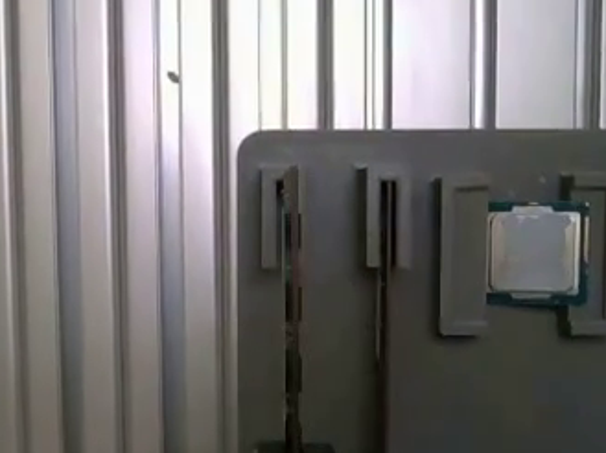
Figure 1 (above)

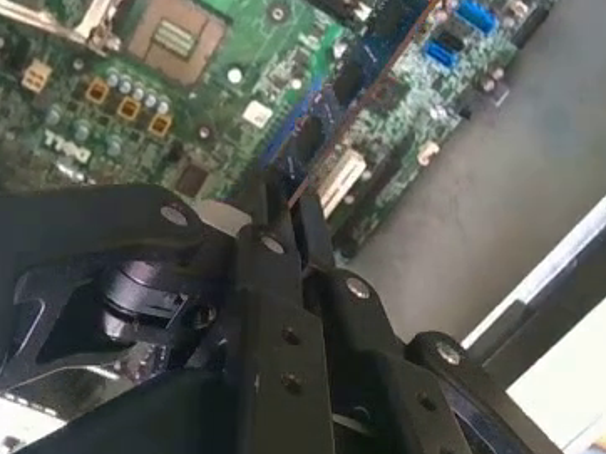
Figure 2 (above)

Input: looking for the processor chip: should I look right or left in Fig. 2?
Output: left
